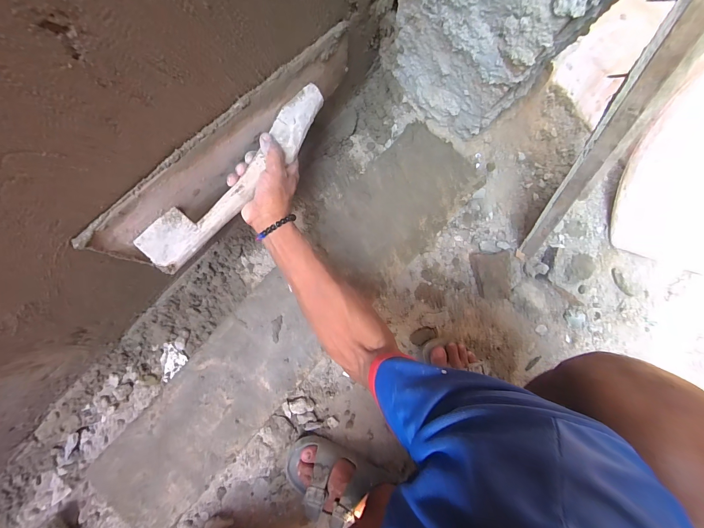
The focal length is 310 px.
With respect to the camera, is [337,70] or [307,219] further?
[307,219]

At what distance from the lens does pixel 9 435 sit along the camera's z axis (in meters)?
0.516

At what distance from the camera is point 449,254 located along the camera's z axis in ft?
1.995

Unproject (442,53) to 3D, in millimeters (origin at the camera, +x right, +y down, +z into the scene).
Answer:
(128, -297, 442)

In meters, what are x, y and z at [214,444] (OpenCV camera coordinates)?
(-0.241, 0.316, 0.549)

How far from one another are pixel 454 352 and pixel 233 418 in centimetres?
41.2

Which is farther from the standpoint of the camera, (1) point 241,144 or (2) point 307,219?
(2) point 307,219

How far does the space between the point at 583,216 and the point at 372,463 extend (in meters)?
0.649

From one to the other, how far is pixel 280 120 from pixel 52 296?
1.142 feet

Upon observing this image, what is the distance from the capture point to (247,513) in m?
0.571

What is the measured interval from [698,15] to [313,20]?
349 millimetres

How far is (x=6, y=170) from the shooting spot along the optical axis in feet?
0.759

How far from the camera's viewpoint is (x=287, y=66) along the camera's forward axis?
1.285 feet

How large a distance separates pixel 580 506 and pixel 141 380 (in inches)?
26.17

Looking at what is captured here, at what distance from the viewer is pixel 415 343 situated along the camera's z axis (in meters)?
0.597

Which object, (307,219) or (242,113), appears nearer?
(242,113)

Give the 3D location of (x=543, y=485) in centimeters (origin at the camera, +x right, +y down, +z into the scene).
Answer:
(11.2, 13.0, 18.3)

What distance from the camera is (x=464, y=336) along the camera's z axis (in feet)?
1.963

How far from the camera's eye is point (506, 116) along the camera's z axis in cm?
60.1

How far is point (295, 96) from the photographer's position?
43.4cm

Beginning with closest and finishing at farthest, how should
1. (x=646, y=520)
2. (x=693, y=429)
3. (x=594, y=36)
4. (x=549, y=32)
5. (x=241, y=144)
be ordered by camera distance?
(x=646, y=520)
(x=693, y=429)
(x=549, y=32)
(x=241, y=144)
(x=594, y=36)

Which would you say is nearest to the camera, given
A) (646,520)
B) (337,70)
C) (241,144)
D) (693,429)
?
(646,520)

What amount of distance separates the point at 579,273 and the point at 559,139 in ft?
1.004
